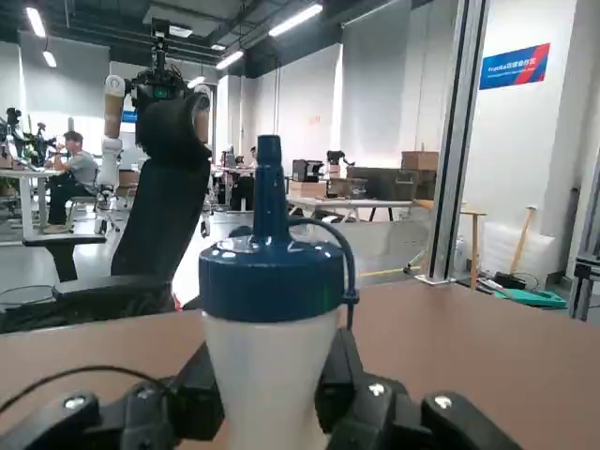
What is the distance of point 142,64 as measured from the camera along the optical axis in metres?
6.460

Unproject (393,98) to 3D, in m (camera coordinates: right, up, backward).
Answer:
(1.241, 1.787, -4.965)

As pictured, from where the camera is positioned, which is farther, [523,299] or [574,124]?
[574,124]

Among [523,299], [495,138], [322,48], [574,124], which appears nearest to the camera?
[523,299]

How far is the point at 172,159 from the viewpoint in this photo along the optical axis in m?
1.055

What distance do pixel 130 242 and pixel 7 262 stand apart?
275.6 centimetres

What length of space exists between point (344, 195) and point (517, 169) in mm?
1753

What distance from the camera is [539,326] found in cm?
52.4

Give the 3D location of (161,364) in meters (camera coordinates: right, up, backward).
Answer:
(-0.146, -0.140, -0.374)

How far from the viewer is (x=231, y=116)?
20.462 feet

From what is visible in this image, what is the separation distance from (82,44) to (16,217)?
3.245 metres

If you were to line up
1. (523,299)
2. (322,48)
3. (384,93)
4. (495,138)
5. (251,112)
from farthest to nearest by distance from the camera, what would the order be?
(251,112) → (322,48) → (384,93) → (495,138) → (523,299)

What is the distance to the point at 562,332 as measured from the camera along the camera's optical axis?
1.672 ft

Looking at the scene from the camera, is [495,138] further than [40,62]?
No

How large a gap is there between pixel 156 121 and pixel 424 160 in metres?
2.315

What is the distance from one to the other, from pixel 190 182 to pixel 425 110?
13.783 ft

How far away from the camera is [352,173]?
2.693 metres

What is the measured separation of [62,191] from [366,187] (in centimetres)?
370.3

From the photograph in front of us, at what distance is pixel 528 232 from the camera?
3.083 meters

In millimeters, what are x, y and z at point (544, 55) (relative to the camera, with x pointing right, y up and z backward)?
(1975, 1419, -2942)

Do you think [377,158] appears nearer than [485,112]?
No

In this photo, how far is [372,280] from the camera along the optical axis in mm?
3149

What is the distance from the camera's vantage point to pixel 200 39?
20.080 feet
